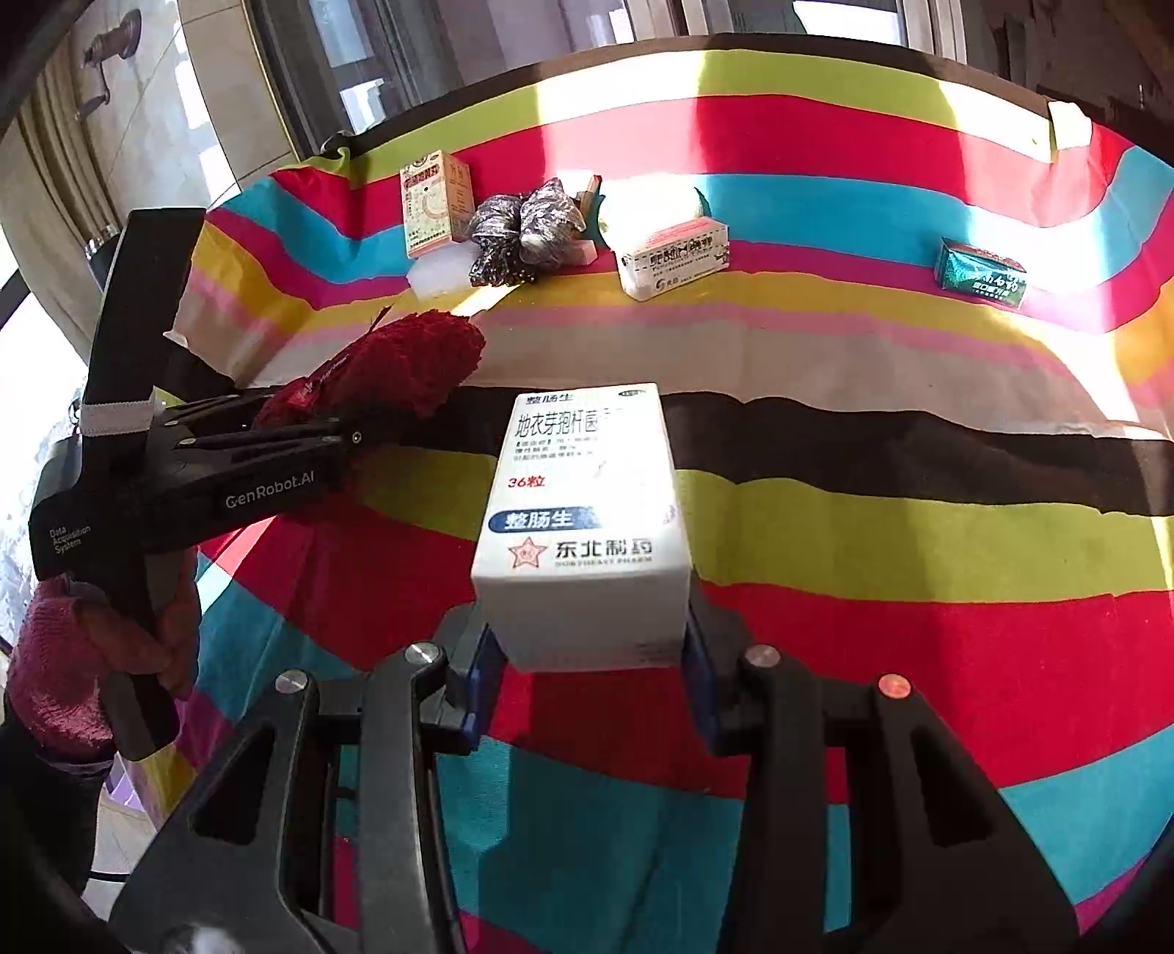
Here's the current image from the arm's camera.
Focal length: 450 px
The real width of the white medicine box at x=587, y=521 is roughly 4.0 cm.
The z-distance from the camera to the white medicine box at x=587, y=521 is 8.8 cm.
